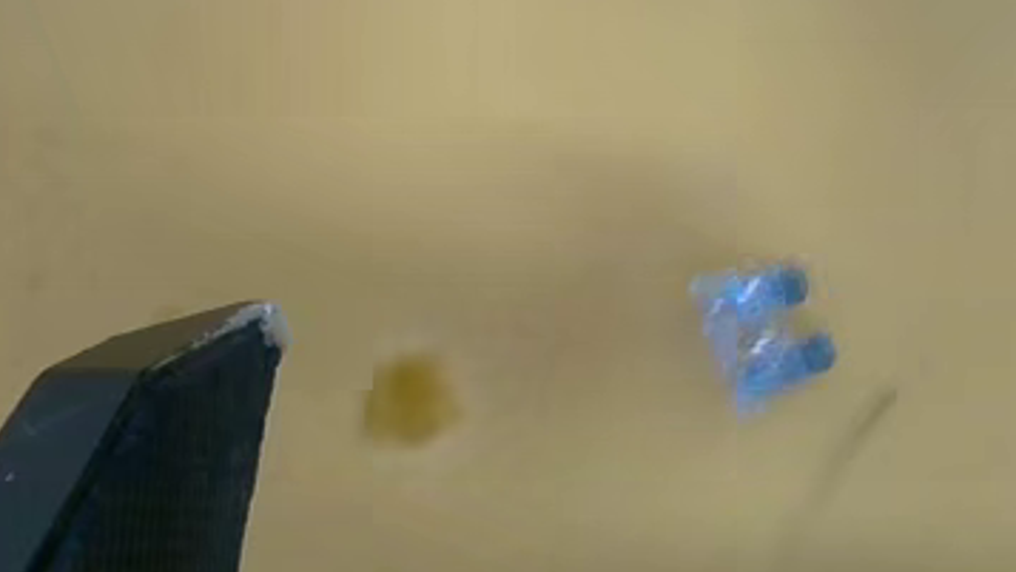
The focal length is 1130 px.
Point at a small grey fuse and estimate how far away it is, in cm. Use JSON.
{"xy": [761, 340], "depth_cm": 14.2}
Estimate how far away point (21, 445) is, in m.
0.07
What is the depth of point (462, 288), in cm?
13.0
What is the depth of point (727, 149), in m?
0.15
